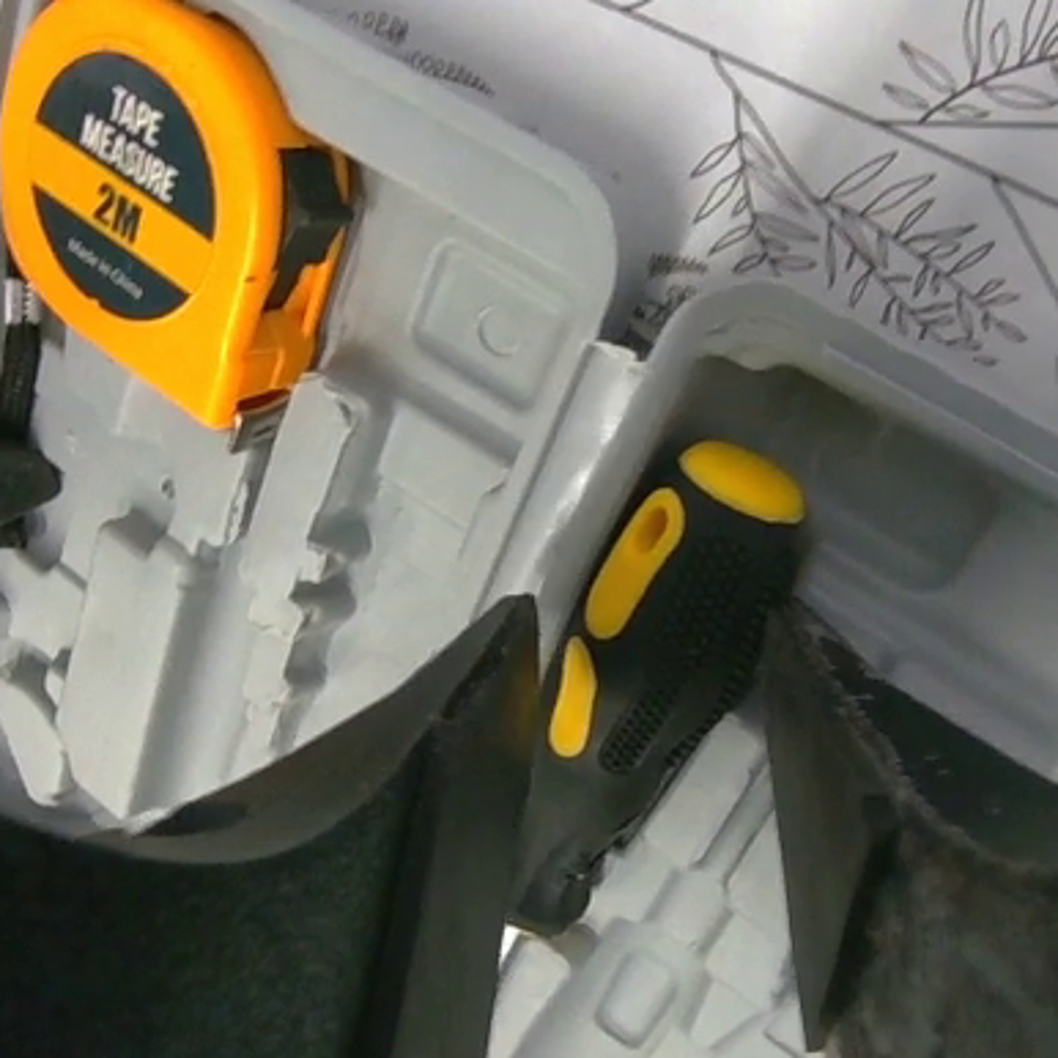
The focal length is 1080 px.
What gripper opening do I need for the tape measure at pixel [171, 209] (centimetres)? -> 6.0 cm.
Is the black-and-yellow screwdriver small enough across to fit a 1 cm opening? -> No.
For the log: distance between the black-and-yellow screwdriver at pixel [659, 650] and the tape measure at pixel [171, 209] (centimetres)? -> 9.9 cm.
